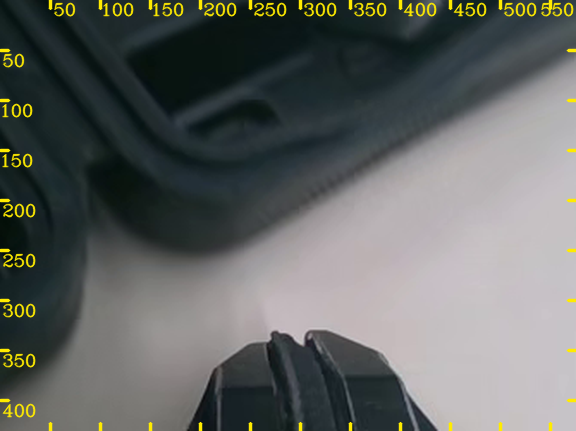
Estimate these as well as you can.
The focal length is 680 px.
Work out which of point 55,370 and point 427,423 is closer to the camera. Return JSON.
{"answer": "point 427,423"}
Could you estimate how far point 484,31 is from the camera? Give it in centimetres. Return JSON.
{"answer_cm": 12.8}
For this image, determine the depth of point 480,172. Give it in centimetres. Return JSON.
{"answer_cm": 13.2}
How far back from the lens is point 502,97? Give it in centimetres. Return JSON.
{"answer_cm": 14.2}
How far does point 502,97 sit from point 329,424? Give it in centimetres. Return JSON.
{"answer_cm": 9.6}
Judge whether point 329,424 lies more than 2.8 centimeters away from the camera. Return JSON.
{"answer": true}
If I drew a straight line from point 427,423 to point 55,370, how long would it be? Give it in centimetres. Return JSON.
{"answer_cm": 5.7}
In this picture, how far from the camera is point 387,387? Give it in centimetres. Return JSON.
{"answer_cm": 7.1}
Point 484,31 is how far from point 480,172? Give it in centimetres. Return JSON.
{"answer_cm": 2.5}
